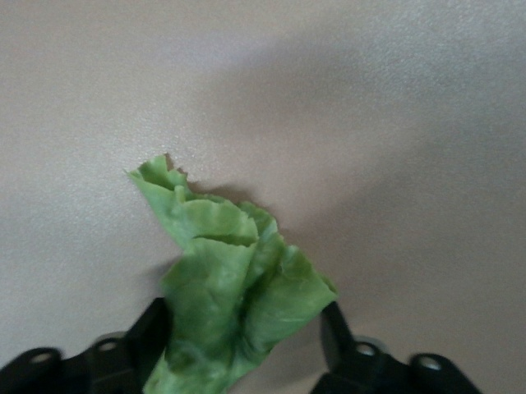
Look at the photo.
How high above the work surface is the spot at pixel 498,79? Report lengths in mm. 0 millimetres
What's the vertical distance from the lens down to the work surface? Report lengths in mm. 139 millimetres
